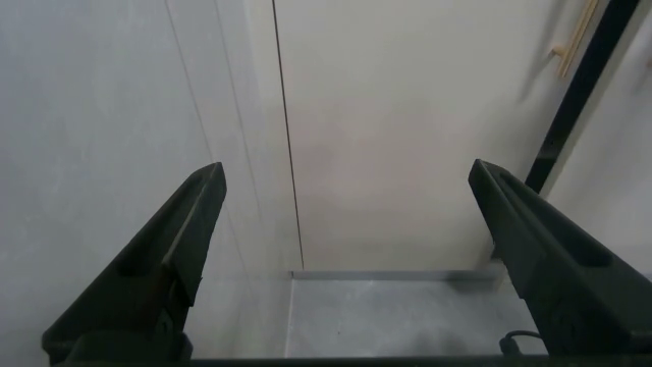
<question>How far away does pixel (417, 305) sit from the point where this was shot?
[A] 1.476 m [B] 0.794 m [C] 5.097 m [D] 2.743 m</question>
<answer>B</answer>
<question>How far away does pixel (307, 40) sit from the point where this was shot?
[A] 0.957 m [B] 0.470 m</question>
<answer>B</answer>
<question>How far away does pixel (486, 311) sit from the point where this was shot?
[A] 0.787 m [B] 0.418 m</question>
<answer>A</answer>
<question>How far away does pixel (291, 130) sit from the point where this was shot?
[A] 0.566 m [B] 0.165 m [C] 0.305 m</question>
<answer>A</answer>
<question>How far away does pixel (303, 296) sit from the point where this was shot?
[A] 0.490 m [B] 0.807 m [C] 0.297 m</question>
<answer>B</answer>
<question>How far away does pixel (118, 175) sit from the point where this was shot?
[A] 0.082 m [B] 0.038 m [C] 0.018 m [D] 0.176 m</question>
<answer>D</answer>
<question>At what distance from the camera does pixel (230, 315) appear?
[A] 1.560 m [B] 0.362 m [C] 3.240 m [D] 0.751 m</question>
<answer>B</answer>
